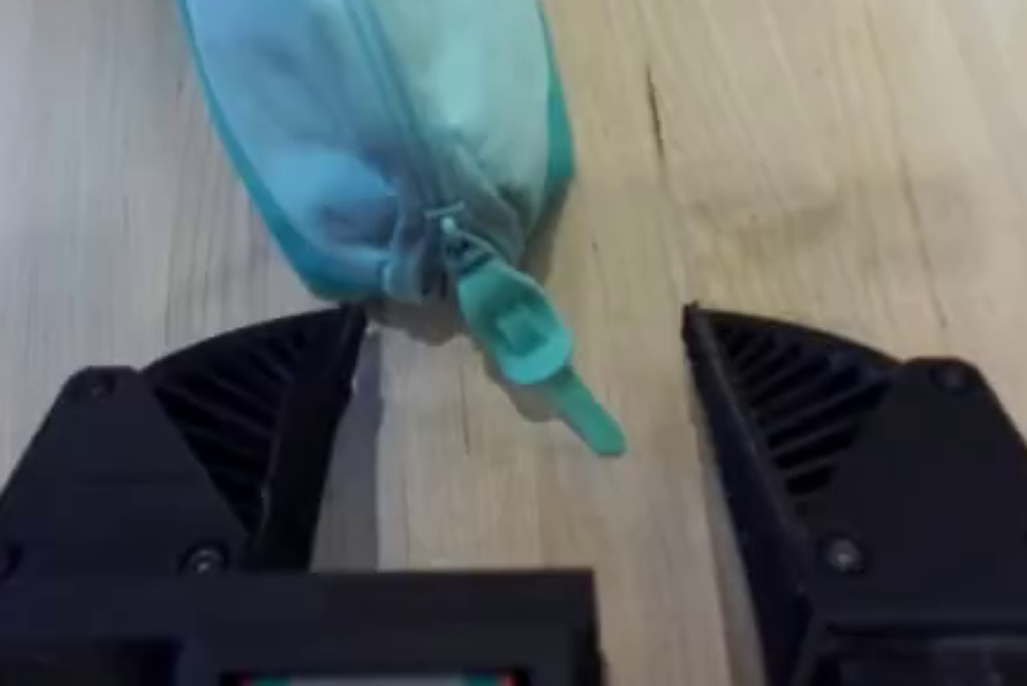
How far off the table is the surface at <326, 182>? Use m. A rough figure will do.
0.05 meters
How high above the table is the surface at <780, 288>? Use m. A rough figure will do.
0.00 meters
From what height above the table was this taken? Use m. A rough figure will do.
0.21 meters
